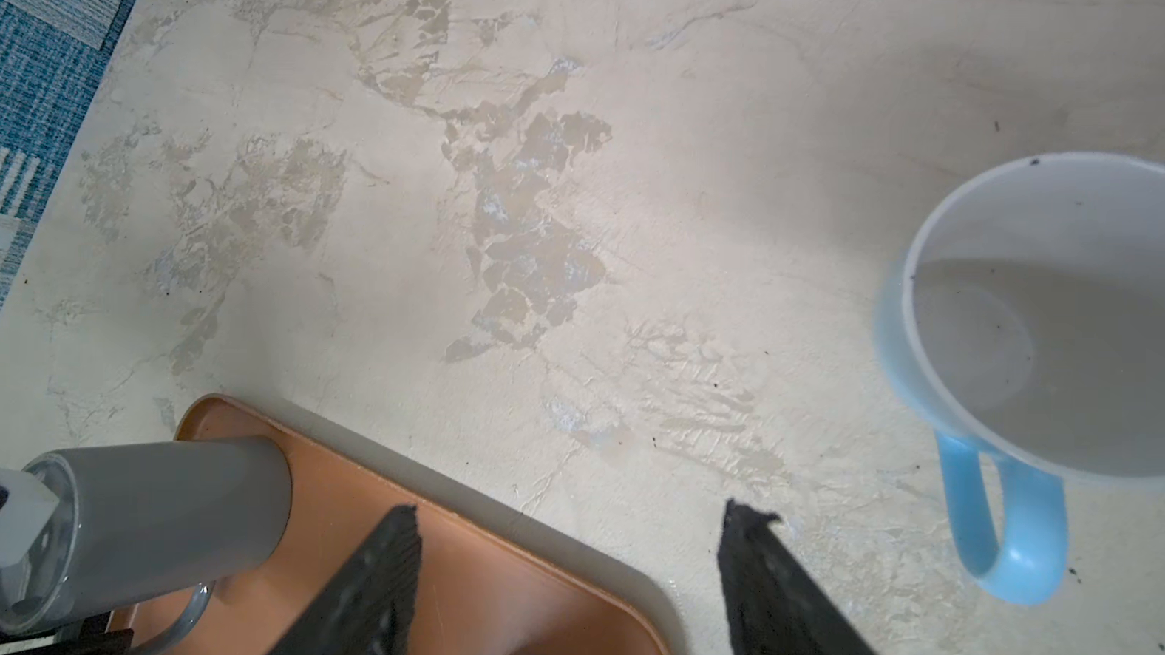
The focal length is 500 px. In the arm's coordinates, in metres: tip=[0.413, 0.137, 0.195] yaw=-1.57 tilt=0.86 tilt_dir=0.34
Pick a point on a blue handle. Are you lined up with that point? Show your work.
Blue handle: pixel (1019, 568)
Spot straight below the gripper: (692, 474)
Gap right in the picture ≈ 0.097 m
Gap up in the picture ≈ -0.014 m
Picture right, in the arm's axes = (cos(yaw), sin(yaw)) = (cos(-1.57), sin(-1.57)) = (0.001, -1.000)
Picture up, in the arm's axes = (-sin(yaw), cos(yaw)) = (1.000, 0.001)
Move = gap right × picture right + gap up × picture up = 0.097 × (0.001, -1.000) + (-0.014) × (1.000, 0.001) = (-0.014, -0.097) m
New position = tip + move = (0.413, 0.137) + (-0.014, -0.097) = (0.399, 0.040) m
Length of the move = √((-0.014)² + (-0.097)²) = 0.098 m
Lined up (within 0.02 m)? 0.098 ≥ 0.02, so no
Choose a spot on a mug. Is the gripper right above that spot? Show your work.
Mug: pixel (1162, 273)
Spot straight below the gripper: (692, 474)
Gap right in the picture ≈ 0.153 m
Gap up in the picture ≈ 0.059 m
Picture right, in the arm's axes = (cos(yaw), sin(yaw)) = (cos(-1.57), sin(-1.57)) = (0.001, -1.000)
Picture up, in the arm's axes = (-sin(yaw), cos(yaw)) = (1.000, 0.001)
Move = gap right × picture right + gap up × picture up = 0.153 × (0.001, -1.000) + 0.059 × (1.000, 0.001) = (0.059, -0.153) m
New position = tip + move = (0.413, 0.137) + (0.059, -0.153) = (0.472, -0.016) m
Length of the move = √(0.059² + (-0.153)²) = 0.164 m
Lined up (within 0.02 m)? 0.164 ≥ 0.02, so no
